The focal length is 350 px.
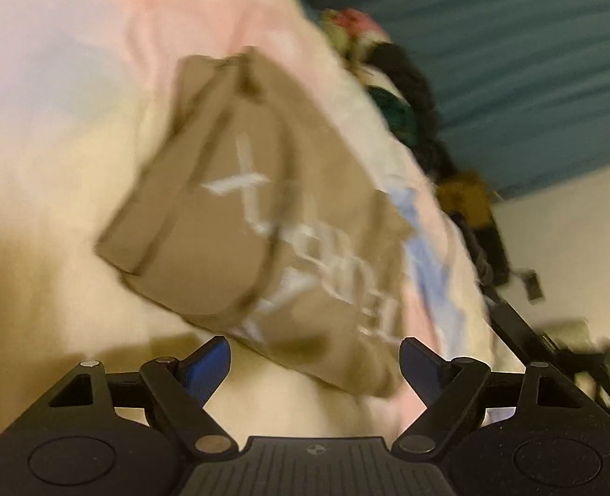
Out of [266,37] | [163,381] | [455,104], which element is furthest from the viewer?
[455,104]

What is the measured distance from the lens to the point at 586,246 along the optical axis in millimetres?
1438

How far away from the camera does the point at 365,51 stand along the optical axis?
107.7 cm

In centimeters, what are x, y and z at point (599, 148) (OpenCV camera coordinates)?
(175.1, -61.4, 145.3)

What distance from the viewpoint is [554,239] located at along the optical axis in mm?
1601

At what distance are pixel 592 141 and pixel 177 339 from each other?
2270mm

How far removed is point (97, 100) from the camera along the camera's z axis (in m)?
0.139

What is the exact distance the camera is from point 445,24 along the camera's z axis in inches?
47.64

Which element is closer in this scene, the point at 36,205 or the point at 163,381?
the point at 163,381

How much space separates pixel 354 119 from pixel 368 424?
40.1 centimetres

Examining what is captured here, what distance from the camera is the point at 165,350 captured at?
0.478 feet

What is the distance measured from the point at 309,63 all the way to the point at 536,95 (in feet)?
5.285

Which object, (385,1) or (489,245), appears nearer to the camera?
(385,1)

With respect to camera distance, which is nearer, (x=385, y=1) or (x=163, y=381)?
(x=163, y=381)

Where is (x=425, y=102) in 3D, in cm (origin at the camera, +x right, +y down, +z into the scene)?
(44.3, -54.2, 115.8)

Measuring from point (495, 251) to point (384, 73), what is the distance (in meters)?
1.132

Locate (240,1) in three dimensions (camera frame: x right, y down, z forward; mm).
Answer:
(-70, -258, 292)

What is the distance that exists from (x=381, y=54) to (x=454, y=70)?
0.572m

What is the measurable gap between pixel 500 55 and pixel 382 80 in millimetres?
742

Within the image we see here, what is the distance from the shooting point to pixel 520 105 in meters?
1.427

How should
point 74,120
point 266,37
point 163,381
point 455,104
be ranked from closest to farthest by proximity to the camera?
point 163,381 → point 74,120 → point 266,37 → point 455,104

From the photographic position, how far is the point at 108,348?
12.2 centimetres

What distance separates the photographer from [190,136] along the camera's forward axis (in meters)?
0.164
